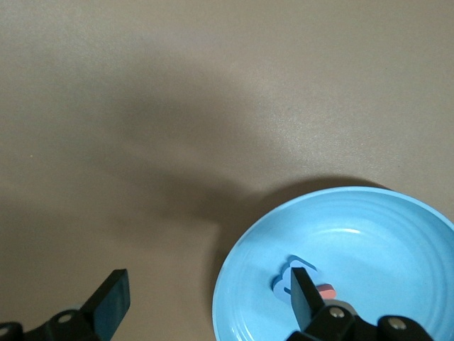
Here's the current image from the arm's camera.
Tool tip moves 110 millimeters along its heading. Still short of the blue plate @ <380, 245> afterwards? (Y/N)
N
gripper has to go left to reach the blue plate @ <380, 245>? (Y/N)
N
